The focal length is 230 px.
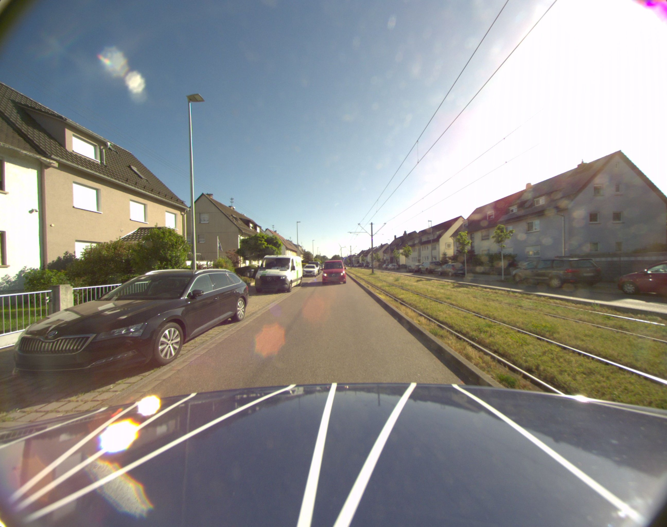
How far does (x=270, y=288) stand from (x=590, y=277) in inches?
676

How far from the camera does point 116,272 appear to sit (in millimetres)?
9932

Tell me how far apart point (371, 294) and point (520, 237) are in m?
27.6

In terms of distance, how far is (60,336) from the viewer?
307 centimetres

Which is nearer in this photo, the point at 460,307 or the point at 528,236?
the point at 460,307

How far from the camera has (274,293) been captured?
13948mm

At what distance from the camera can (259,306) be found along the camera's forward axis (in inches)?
380

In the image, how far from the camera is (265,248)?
2178cm

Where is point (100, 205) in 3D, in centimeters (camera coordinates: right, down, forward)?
(-1208, -309, 1206)

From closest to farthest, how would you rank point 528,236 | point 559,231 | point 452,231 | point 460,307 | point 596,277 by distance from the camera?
point 460,307 < point 596,277 < point 559,231 < point 528,236 < point 452,231

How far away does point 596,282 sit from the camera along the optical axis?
489 inches

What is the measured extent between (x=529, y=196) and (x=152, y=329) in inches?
1586

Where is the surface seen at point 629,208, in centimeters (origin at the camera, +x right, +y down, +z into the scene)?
(2864, -565, 2276)

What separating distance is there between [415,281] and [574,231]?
1742 centimetres

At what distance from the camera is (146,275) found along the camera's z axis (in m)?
8.35

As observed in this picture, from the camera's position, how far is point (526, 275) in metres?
15.7

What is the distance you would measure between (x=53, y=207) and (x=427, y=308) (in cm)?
1604

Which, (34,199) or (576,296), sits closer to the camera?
(34,199)

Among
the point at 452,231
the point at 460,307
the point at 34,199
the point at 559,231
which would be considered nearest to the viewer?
the point at 460,307

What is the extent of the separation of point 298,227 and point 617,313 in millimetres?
35715

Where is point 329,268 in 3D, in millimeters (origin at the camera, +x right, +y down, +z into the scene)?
(-459, 198, 20362)

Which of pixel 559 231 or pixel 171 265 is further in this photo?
pixel 559 231

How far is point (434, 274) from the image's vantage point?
32869 millimetres
